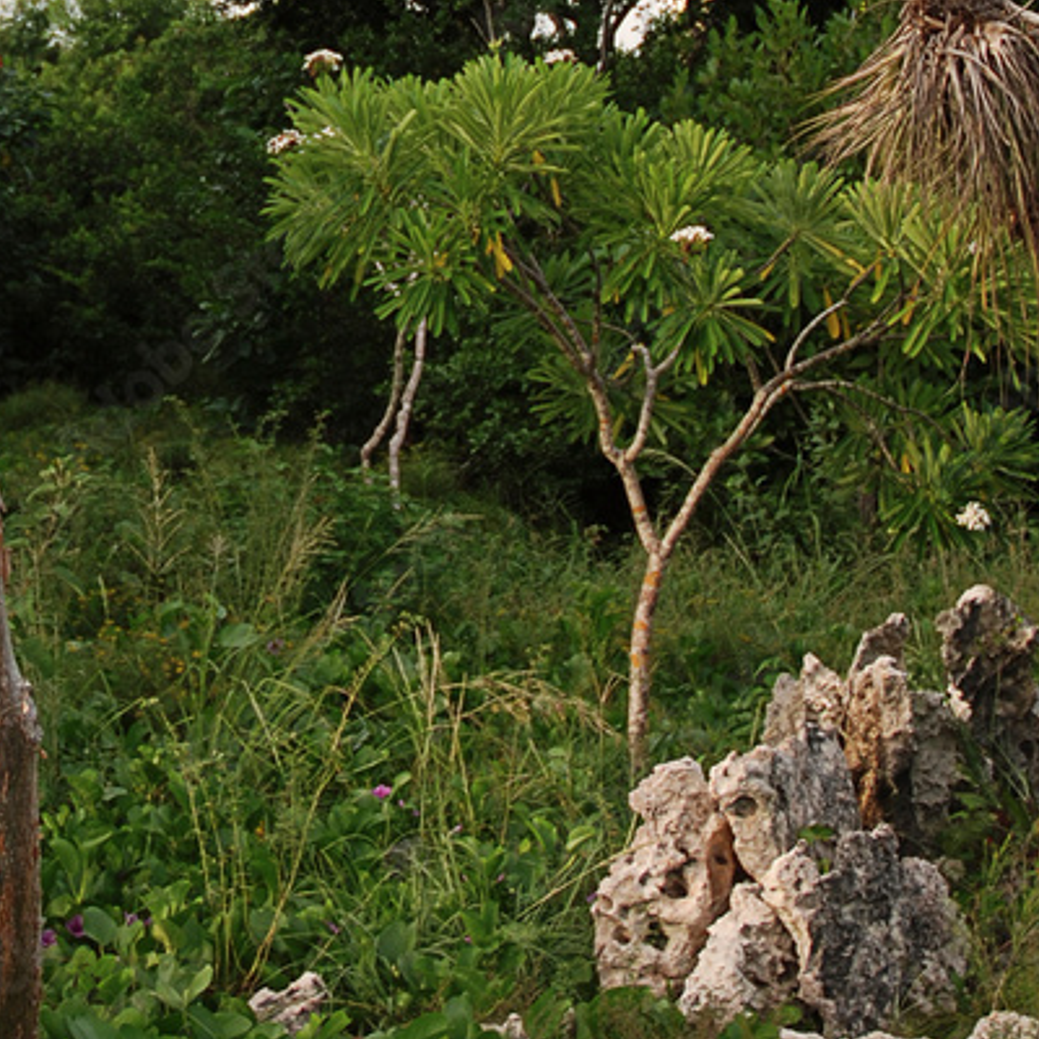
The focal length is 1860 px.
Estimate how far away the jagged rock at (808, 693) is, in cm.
499.2
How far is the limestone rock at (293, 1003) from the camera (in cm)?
393.7
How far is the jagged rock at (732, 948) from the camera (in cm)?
417.6
